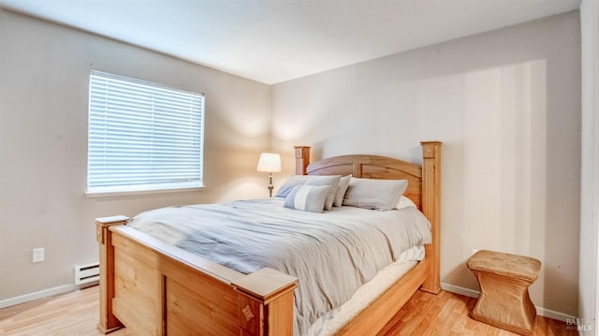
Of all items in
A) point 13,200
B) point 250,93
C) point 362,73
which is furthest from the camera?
point 250,93

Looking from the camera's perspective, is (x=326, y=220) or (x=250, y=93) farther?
(x=250, y=93)

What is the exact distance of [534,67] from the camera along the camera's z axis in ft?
7.79

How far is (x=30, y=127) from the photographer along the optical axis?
2459 mm

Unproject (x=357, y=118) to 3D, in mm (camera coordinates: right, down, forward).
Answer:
(676, -582, 3469)

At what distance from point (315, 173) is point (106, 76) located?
95.7 inches

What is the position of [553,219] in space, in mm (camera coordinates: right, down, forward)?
(1964, 398, 2283)

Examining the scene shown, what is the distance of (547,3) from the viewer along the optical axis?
7.04 ft

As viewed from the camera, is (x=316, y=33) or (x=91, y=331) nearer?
(x=91, y=331)

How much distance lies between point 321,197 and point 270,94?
8.00ft

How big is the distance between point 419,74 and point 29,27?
3.50 metres

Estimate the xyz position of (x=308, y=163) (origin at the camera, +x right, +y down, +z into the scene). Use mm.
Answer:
(116, -61, 3869)

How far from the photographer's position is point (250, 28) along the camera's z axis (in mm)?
2594

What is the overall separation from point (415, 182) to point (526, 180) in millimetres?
867

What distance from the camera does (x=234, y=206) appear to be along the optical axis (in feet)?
8.74

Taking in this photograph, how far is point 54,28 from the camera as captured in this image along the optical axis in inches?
101

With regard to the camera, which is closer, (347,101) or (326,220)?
(326,220)

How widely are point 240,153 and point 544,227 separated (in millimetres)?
3314

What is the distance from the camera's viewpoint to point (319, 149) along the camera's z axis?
151 inches

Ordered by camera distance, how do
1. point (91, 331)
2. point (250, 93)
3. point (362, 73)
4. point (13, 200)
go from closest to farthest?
point (91, 331), point (13, 200), point (362, 73), point (250, 93)

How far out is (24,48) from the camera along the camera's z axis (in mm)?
2432

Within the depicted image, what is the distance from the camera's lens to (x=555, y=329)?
2.12 m

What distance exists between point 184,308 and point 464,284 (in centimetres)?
245
